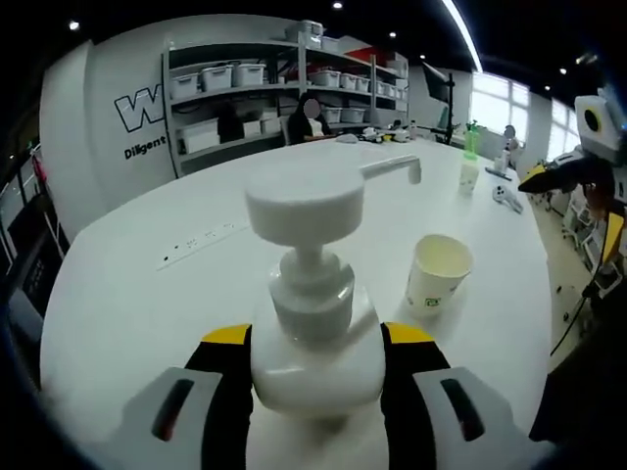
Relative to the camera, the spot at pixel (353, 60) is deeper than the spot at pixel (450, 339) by 2.1 metres.
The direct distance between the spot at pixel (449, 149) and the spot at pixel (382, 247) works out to 1.6 metres.
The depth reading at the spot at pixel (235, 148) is 2.3 metres.
